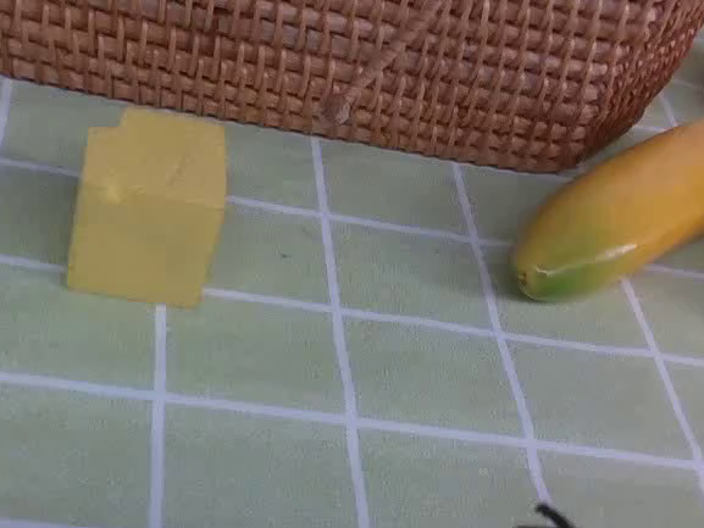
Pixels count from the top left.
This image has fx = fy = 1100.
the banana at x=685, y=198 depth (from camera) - 33.7 centimetres
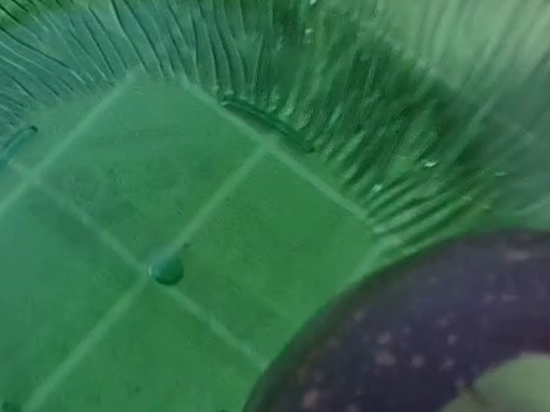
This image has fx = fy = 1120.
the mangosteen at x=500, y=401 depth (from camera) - 9.8 centimetres
